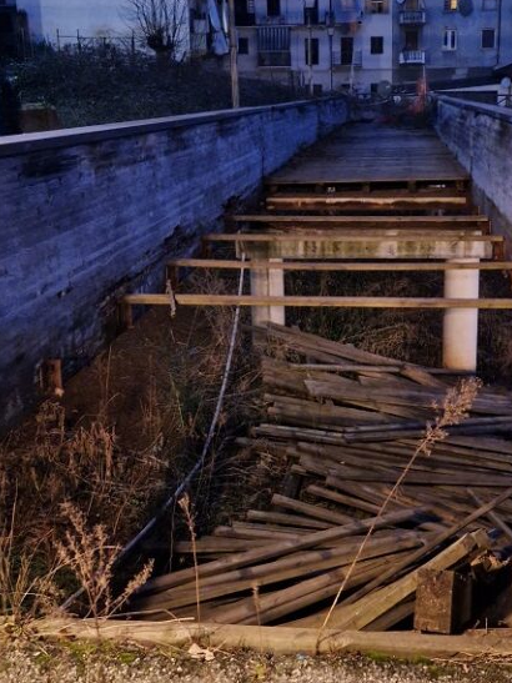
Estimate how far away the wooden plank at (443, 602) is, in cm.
315.6
